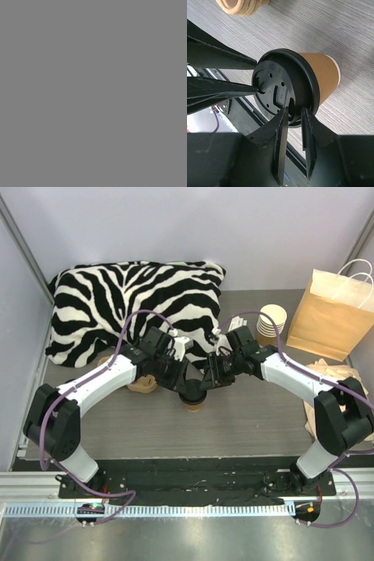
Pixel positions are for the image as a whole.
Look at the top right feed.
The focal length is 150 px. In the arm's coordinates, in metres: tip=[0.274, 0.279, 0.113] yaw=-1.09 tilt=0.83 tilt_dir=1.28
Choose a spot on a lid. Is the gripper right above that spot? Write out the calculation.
Lid: at (284, 83)
Spot straight below the gripper: (295, 111)
Gap right in the image ≈ -0.015 m
Gap up in the image ≈ 0.026 m
Image right, in the arm's axes = (cos(yaw), sin(yaw)) = (cos(-1.09), sin(-1.09)) = (0.462, -0.887)
Image up, in the arm's axes = (-sin(yaw), cos(yaw)) = (0.887, 0.462)
Move = gap right × image right + gap up × image up = -0.015 × (0.462, -0.887) + 0.026 × (0.887, 0.462) = (0.016, 0.025) m
Goal = tip + move = (0.274, 0.279) + (0.016, 0.025) = (0.290, 0.304) m
Distance to move = √(0.016² + 0.025²) = 0.030 m
Lined up (within 0.02 m)? 0.030 ≥ 0.02, so no
